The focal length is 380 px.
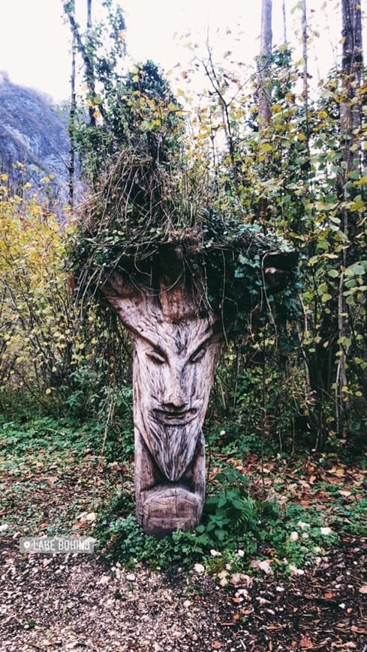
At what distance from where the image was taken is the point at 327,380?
4.79 m

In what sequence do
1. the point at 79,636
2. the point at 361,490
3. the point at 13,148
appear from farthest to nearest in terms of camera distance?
the point at 13,148
the point at 361,490
the point at 79,636

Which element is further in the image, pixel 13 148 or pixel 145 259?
pixel 13 148

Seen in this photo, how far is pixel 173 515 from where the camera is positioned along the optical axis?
288 centimetres

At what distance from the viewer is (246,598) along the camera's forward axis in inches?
95.0

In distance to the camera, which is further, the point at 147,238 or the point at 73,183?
the point at 73,183

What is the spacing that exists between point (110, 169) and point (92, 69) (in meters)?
5.90

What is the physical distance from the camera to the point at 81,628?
2.22m

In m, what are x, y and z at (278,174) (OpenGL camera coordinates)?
(1.15, 1.84, -4.60)

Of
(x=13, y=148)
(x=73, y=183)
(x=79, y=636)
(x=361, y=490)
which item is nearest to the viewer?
(x=79, y=636)

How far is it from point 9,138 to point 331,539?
29.6 meters

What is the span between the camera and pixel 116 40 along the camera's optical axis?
782 cm

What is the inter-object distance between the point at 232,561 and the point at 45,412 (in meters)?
4.89

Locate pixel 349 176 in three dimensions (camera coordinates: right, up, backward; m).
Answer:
(1.44, 1.30, -3.29)

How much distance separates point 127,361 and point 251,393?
1758 mm

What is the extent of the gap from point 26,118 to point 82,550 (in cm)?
3478

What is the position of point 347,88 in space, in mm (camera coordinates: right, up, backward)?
(1636, 2383, -3779)

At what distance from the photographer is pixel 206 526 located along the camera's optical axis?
116 inches

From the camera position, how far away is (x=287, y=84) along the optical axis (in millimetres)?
4520

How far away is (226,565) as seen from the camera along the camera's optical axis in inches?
104

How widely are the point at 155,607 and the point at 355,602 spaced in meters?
1.25

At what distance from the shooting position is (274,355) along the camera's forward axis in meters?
4.07
